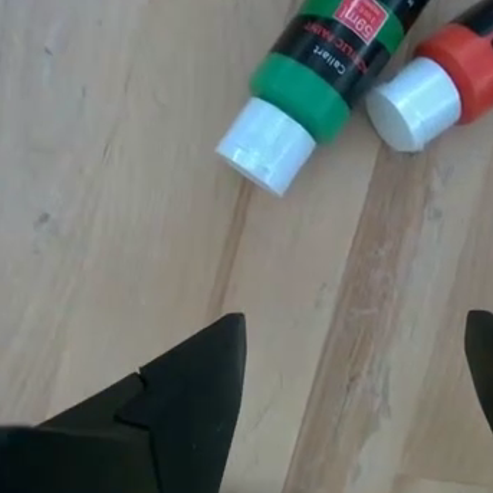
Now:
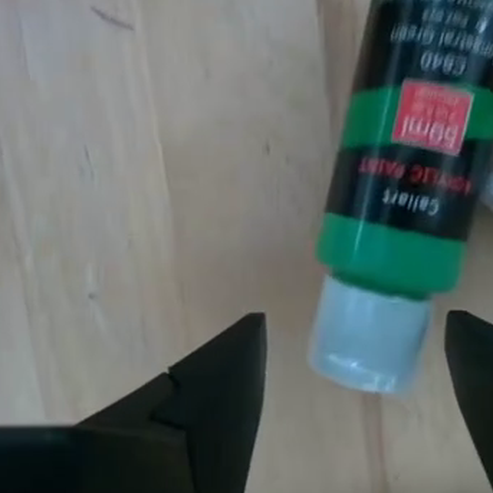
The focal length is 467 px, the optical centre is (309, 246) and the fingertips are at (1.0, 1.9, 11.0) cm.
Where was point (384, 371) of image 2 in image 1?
[275, 165]
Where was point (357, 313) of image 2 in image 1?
[268, 120]
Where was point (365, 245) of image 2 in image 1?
[289, 73]
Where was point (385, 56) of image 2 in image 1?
out of view
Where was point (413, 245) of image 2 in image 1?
[320, 88]
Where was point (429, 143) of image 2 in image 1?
[354, 27]
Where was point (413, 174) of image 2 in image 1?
[337, 43]
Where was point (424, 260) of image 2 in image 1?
[324, 105]
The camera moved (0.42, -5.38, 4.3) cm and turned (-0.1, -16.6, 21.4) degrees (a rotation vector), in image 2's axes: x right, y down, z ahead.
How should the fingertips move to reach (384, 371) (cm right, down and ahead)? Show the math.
In image 1: (275, 165)
Lens distortion: small
Without the rotation = (275, 165) rotated by (0.1, 16.6, -21.4) degrees = (381, 156)
Shift in y = 156 - 371 = -215 px
Pixels from centre = 156 - 246 = -90 px
Depth = (focal length * move down - pixels from centre * move ahead) / shift = (467 * (-5.38) - (-90) * 4.3) / (-215) = (-2512.46 - (-387)) / (-215) = -2125.46 / (-215) = 9.9 cm
Right of the camera = (x - centre x) * depth / focal length = (384 - 309) * 9.9 / 467 = 1.6 cm
Down from the camera = (y - centre y) * depth / focal length = (371 - 246) * 9.9 / 467 = 2.6 cm
Offset = (right, down, depth) - fingertips = (1.6, 2.6, 9.9) - (1.0, 1.9, 11.0) = (0.6, 0.7, -1.1) cm
Is that point where the fingertips would close? yes
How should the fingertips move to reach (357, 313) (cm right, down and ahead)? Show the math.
In image 1: (268, 120)
Lens distortion: small
Without the rotation = (268, 120) rotated by (0.1, 16.6, -21.4) degrees = (357, 117)
Shift in y = 117 - 313 = -196 px
Pixels from centre = 117 - 246 = -129 px
Depth = (focal length * move down - pixels from centre * move ahead) / shift = (467 * (-5.38) - (-129) * 4.3) / (-196) = (-2512.46 - (-554.7)) / (-196) = -1957.76 / (-196) = 10.0 cm
Right of the camera = (x - centre x) * depth / focal length = (357 - 309) * 10.0 / 467 = 1.0 cm
Down from the camera = (y - centre y) * depth / focal length = (313 - 246) * 10.0 / 467 = 1.4 cm
Offset = (right, down, depth) - fingertips = (1.0, 1.4, 10.0) - (1.0, 1.9, 11.0) = (0.0, -0.5, -1.0) cm
Is that point where the fingertips would close? yes
